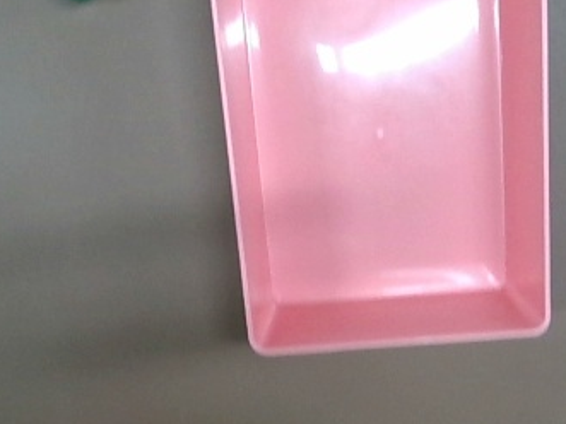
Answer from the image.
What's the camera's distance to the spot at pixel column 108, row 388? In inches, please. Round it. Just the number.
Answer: 26
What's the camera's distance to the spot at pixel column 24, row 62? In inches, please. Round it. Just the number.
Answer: 24
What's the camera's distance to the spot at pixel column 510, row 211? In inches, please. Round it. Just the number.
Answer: 23
